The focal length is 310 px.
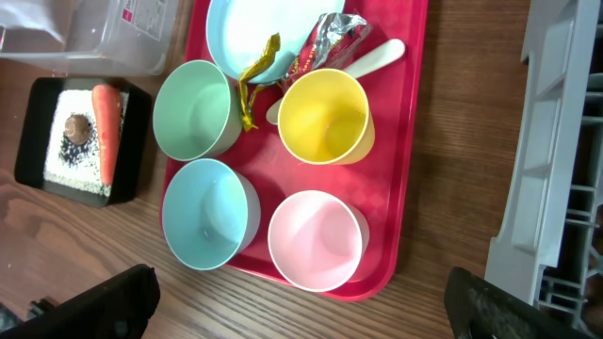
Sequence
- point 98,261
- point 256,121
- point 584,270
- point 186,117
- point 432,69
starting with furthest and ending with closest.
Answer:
point 98,261 > point 186,117 > point 256,121 > point 432,69 > point 584,270

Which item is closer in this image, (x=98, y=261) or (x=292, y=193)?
(x=292, y=193)

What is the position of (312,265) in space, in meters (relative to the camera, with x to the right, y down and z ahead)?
(0.012, 0.085, 0.270)

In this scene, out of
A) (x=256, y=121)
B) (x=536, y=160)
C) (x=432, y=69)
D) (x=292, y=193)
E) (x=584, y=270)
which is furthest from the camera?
(x=256, y=121)

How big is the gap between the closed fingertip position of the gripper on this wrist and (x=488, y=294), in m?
0.051

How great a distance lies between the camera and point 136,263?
43.1cm

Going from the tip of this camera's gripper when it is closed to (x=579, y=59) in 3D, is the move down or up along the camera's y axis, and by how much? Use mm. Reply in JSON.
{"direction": "up", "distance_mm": 94}

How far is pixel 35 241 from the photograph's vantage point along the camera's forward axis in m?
0.545

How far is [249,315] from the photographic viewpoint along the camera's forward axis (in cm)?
34.7

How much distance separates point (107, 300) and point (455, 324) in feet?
0.307

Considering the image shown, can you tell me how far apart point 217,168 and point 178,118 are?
0.322ft

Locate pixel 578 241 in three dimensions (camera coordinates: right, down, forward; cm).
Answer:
(20.3, 5.3, 22.0)

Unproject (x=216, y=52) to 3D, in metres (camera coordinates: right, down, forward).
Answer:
(-0.104, -0.148, 0.386)

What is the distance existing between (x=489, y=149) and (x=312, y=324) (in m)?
0.239

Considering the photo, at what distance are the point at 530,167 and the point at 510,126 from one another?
75mm

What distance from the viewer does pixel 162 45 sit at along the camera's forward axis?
432mm

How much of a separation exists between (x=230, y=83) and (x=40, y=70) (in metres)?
0.515

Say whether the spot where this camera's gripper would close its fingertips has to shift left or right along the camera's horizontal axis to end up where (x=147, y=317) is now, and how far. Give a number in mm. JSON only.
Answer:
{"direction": "left", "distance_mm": 45}

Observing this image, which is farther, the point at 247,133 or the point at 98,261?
the point at 98,261

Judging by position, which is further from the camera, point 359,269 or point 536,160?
point 359,269

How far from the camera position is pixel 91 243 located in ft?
1.565

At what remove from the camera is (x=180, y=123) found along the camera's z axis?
39.3cm

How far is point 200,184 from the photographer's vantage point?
37.0 centimetres

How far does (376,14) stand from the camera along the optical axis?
1.044ft

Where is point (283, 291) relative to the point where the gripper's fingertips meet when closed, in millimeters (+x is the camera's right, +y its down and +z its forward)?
(-16, 99, 237)

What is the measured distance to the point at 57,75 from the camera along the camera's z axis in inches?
22.22

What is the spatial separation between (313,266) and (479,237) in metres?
0.145
